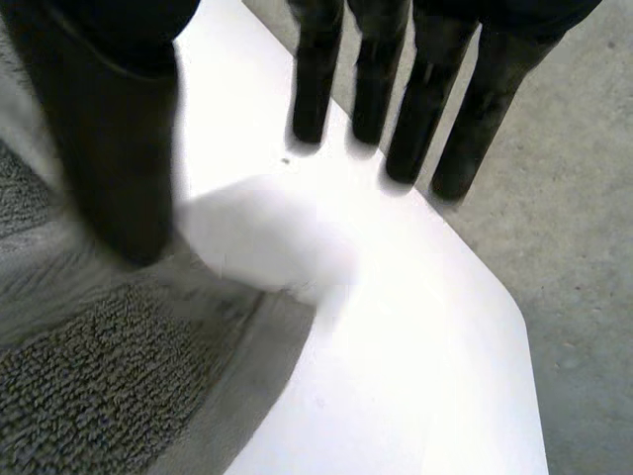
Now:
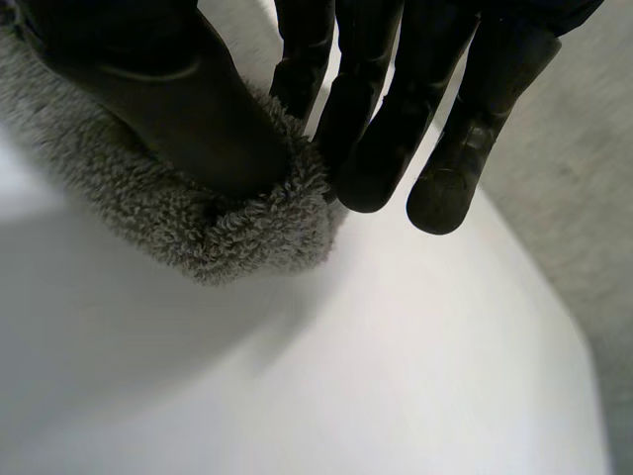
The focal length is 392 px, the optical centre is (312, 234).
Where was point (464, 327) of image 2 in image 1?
[320, 335]
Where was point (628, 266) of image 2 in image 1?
[552, 216]
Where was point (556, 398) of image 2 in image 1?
[474, 398]
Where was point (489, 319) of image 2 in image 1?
[370, 313]
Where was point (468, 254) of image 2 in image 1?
[347, 230]
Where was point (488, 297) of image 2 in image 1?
[374, 282]
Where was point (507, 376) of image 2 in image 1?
[393, 392]
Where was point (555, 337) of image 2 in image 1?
[478, 314]
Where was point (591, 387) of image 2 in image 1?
[527, 366]
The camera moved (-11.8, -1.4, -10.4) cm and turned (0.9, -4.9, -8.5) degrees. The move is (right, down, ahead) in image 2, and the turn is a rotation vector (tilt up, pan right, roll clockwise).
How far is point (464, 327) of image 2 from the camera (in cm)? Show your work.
In image 1: (320, 335)
Lens distortion: small
With the camera's turn undone = (320, 335) rotated by (-0.9, 4.9, 8.5) degrees = (338, 345)
Shift in x = 338 − 464 = -126 px
Pixels from centre = 338 − 312 = 26 px
Depth = (focal length × move right − pixels from centre × move ahead) / shift = (392 × (-11.8) − 26 × (-10.4)) / (-126) = (-4625.6 − (-270.4)) / (-126) = -4355.2 / (-126) = 34.6 cm
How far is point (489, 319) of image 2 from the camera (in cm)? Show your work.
In image 1: (370, 313)
Lens distortion: small
With the camera's turn undone = (370, 313) rotated by (-0.9, 4.9, 8.5) degrees = (392, 331)
Shift in x = 392 − 489 = -97 px
Pixels from centre = 392 − 312 = 80 px
Depth = (focal length × move right − pixels from centre × move ahead) / shift = (392 × (-11.8) − 80 × (-10.4)) / (-97) = (-4625.6 − (-832)) / (-97) = -3793.6 / (-97) = 39.1 cm
